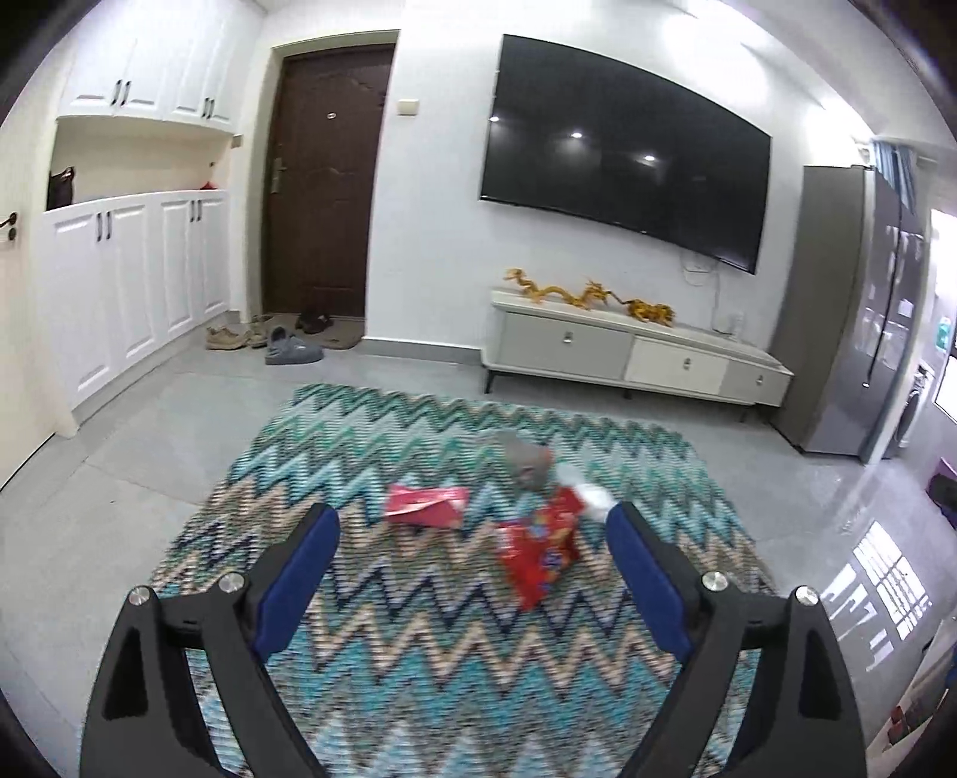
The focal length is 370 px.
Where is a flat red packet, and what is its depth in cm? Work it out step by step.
Pixel: (426, 506)
Edges: (385, 504), (465, 508)
Span in pixels = √((465 − 385)² + (508 − 504)²) = 80 px
True span ≈ 7.0 cm
Distance = focal length × true span ÷ span in pixels = 370 × 7.0 ÷ 80 = 32.4 cm
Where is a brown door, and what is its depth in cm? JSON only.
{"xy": [326, 174], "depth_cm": 189.7}
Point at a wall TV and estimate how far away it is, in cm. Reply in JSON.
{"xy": [622, 144], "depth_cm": 128.2}
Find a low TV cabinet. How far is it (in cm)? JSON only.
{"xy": [634, 353], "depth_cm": 154.6}
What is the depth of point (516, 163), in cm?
134.5
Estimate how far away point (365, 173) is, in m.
1.91
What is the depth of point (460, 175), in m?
1.43
